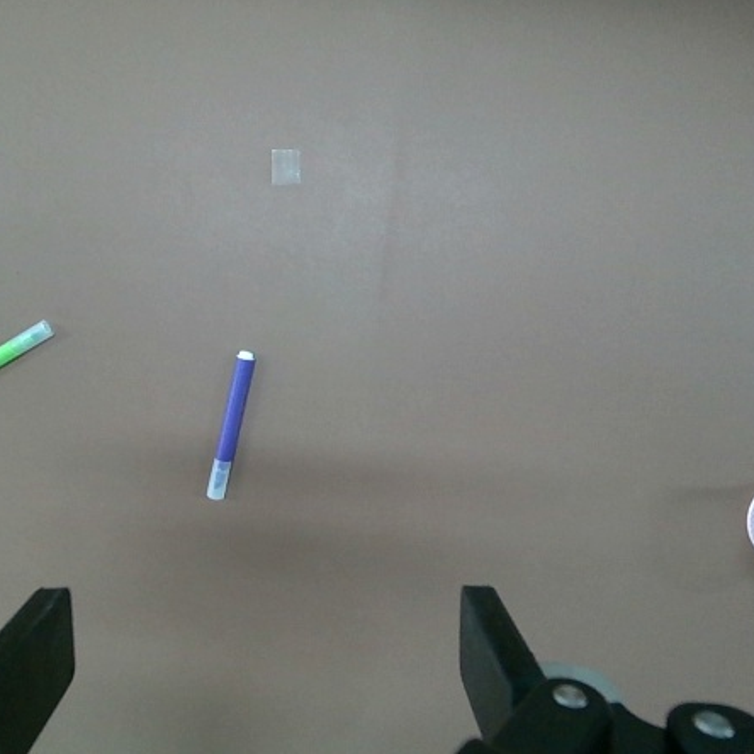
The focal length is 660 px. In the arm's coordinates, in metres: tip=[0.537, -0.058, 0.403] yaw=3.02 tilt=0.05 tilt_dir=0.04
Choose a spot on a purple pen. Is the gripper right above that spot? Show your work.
Purple pen: at (245, 362)
Where the gripper would land: (322, 379)
Gap right in the image ≈ -0.066 m
Gap up in the image ≈ 0.017 m
Image right, in the arm's axes = (cos(yaw), sin(yaw)) = (cos(3.02), sin(3.02)) = (-0.993, 0.121)
Image up, in the arm's axes = (-sin(yaw), cos(yaw)) = (-0.121, -0.993)
Move = gap right × image right + gap up × image up = -0.066 × (-0.993, 0.121) + 0.017 × (-0.121, -0.993) = (0.063, -0.025) m
New position = tip + move = (0.537, -0.058) + (0.063, -0.025) = (0.600, -0.083) m
Length of the move = √(0.063² + (-0.025)²) = 0.068 m
Lined up (within 0.02 m)? 0.068 ≥ 0.02, so no
